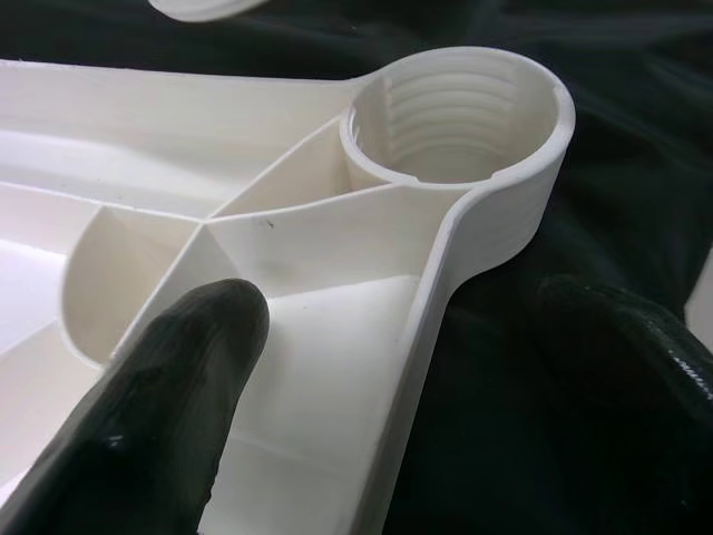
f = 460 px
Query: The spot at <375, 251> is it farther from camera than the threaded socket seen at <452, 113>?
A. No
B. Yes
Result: A
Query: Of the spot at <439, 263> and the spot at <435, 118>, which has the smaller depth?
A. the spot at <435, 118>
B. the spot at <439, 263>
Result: B
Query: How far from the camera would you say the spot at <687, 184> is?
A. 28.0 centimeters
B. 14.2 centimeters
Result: B
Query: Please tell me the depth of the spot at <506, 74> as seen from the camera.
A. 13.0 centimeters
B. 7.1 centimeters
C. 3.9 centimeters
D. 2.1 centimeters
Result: A
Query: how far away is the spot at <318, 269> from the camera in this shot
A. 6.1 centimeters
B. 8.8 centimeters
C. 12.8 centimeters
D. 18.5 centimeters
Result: C
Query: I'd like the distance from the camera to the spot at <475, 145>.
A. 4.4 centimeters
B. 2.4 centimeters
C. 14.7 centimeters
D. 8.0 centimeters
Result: C
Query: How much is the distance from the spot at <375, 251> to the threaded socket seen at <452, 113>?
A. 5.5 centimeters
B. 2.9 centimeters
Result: A
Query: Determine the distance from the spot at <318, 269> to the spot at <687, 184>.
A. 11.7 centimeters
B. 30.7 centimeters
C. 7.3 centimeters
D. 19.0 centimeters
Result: A
